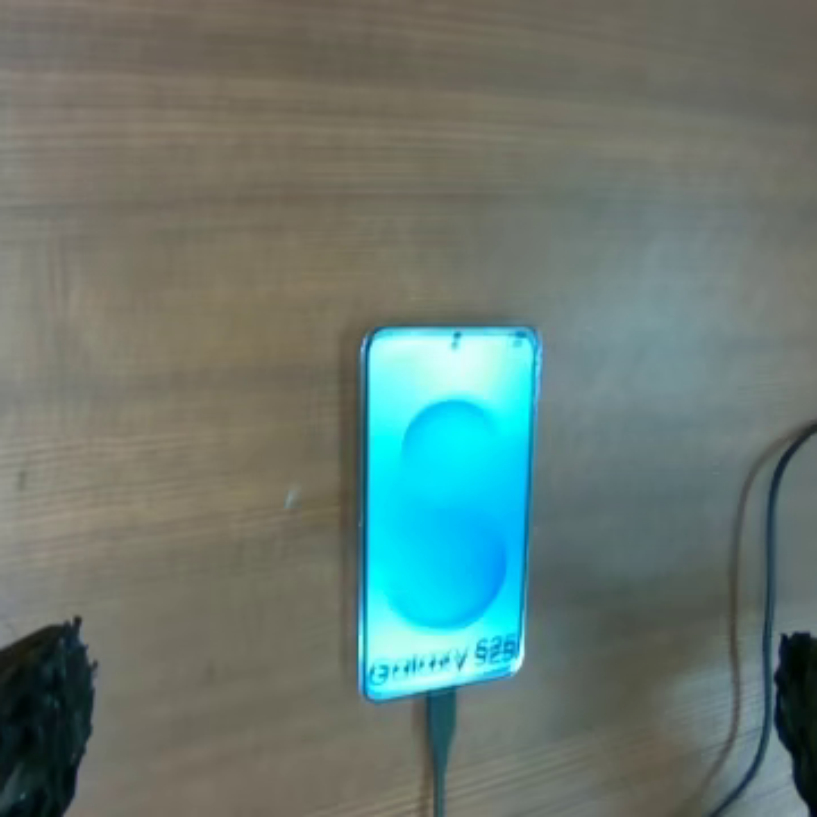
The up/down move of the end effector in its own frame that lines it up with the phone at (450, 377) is 4 centimetres down.
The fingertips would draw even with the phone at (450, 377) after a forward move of 18 centimetres.
